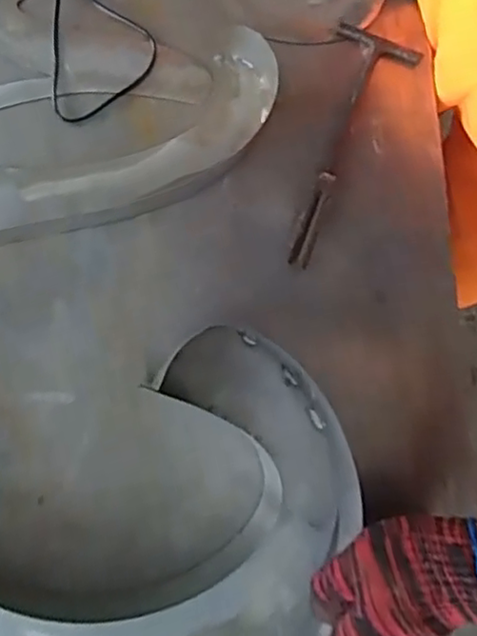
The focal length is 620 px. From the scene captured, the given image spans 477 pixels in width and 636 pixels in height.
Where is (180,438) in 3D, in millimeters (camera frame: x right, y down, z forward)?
(-46, 88, 502)

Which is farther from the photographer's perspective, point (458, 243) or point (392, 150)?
point (458, 243)

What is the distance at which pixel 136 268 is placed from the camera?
505mm

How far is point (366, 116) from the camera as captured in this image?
543 mm

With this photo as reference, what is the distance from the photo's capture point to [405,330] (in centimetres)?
54.5

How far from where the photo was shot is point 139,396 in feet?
1.63

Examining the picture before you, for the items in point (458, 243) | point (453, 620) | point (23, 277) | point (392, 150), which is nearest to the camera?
point (453, 620)

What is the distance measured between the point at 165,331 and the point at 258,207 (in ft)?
0.42

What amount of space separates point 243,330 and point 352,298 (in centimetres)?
9.4

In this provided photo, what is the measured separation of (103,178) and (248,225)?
0.424ft

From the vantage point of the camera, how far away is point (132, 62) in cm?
50.9

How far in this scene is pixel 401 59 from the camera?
1.823 feet

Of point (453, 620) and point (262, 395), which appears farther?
point (262, 395)

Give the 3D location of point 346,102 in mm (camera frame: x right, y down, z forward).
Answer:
(94, -189, 540)

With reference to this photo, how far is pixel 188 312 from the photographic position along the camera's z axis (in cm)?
50.7

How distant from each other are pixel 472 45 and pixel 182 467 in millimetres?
395

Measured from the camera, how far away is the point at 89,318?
49.7cm

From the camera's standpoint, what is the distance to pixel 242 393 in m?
0.51

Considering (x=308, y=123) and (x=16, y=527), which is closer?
(x=16, y=527)

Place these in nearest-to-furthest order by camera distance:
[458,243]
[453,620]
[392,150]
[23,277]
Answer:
1. [453,620]
2. [23,277]
3. [392,150]
4. [458,243]

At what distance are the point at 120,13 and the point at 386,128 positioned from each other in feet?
0.84

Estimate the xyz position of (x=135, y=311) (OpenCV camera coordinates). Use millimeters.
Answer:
(-83, -6, 502)

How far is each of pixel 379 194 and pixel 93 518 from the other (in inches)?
13.26
